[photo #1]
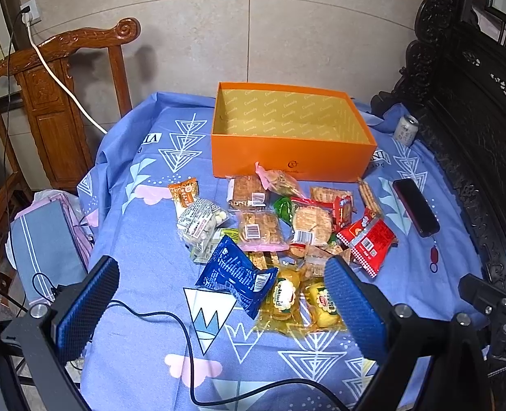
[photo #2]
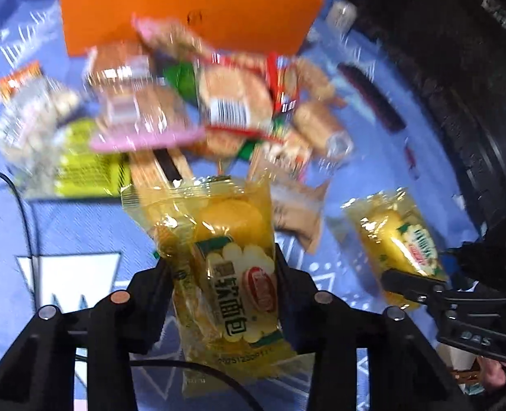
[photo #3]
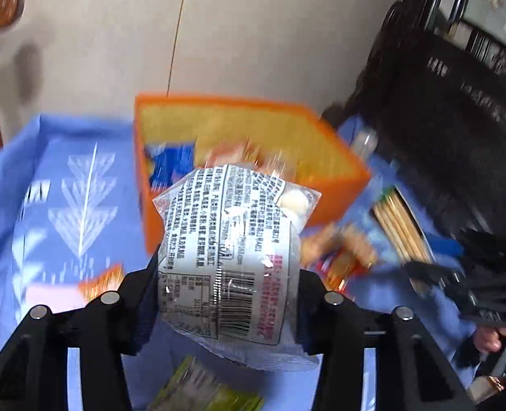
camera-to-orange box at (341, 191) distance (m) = 0.356
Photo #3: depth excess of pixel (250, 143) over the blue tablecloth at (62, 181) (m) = 0.186
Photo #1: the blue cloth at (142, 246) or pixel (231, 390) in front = pixel (231, 390)
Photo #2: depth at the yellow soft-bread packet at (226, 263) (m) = 0.093
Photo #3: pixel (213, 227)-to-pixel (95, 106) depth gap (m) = 0.312
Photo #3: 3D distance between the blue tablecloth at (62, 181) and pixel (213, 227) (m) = 0.369
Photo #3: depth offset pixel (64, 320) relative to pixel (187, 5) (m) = -0.272
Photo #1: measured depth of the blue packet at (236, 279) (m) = 0.343
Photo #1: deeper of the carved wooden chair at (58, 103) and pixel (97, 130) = pixel (97, 130)
